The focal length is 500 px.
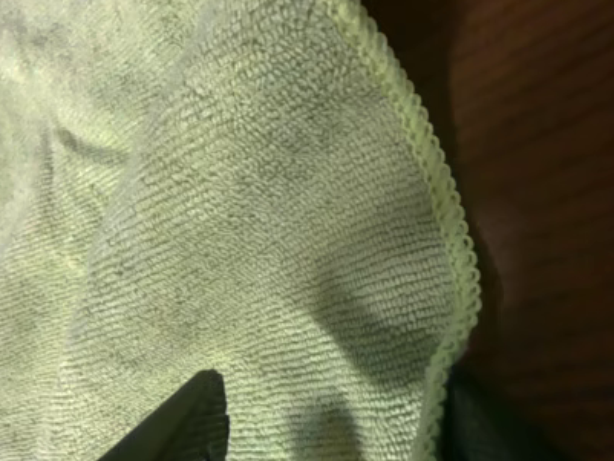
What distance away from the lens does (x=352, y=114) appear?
0.09 m

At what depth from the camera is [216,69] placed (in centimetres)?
10.7

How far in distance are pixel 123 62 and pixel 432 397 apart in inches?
4.82

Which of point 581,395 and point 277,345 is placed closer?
point 581,395

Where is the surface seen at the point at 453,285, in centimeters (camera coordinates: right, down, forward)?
(2.6, 1.0, 8.6)

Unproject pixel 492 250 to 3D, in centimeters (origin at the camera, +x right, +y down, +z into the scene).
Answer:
(3.2, 0.3, 8.5)

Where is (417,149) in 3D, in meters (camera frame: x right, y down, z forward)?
(0.020, -0.015, 0.088)

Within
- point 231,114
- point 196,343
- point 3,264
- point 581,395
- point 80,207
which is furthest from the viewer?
point 3,264

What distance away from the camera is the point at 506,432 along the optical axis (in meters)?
0.07

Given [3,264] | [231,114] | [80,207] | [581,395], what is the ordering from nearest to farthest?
[581,395], [231,114], [80,207], [3,264]

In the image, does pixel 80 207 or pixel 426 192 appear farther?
pixel 80 207

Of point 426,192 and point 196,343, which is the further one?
point 196,343

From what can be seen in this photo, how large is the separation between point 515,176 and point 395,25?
37 mm

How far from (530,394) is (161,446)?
0.197 feet

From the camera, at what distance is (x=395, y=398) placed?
3.68 inches

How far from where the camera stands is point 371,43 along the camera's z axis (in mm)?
89

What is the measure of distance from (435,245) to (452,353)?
19 millimetres

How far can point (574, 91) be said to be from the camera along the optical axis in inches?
2.92

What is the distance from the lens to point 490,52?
8.2cm

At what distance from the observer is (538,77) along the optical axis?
0.254 feet

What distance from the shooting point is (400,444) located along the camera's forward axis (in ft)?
0.30

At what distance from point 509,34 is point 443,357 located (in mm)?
56

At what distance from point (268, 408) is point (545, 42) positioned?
9.2cm
